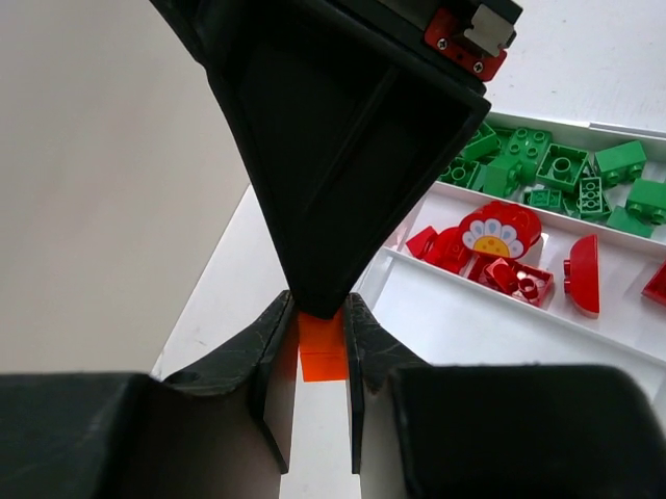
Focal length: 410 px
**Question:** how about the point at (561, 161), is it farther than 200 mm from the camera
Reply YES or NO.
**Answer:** YES.

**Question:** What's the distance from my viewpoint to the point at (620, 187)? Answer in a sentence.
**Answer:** From where the picture was taken, the point at (620, 187) is about 347 mm away.

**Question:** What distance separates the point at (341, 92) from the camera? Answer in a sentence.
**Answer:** From the lens, the point at (341, 92) is about 101 mm away.

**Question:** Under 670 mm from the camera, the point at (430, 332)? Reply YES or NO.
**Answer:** YES.

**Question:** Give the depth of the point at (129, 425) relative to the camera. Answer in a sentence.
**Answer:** The distance between the camera and the point at (129, 425) comes out to 33 mm.

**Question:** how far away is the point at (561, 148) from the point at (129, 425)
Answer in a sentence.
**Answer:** The distance of the point at (129, 425) from the point at (561, 148) is about 395 mm.

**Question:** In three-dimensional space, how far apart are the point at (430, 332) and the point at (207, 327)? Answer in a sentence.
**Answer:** Measured in 3D, the distance from the point at (430, 332) to the point at (207, 327) is 310 mm.

